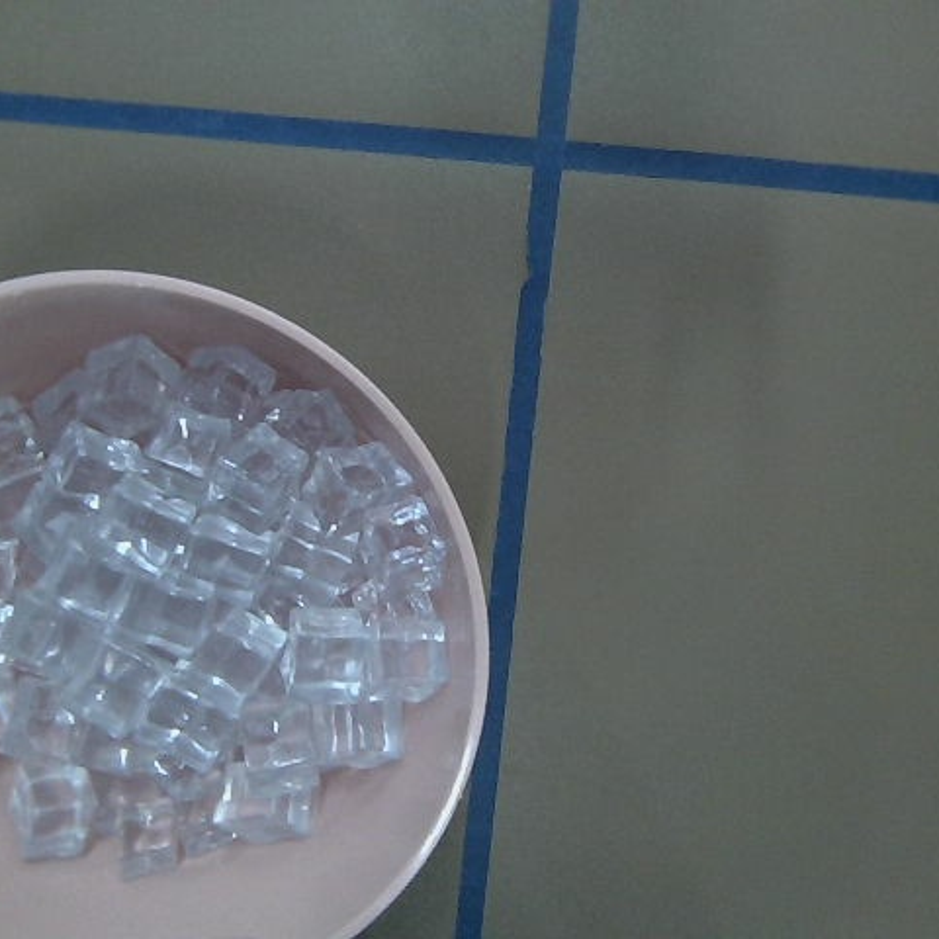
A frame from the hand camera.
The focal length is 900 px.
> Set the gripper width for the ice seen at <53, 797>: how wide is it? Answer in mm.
27 mm
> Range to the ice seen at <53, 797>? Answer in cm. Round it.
29 cm
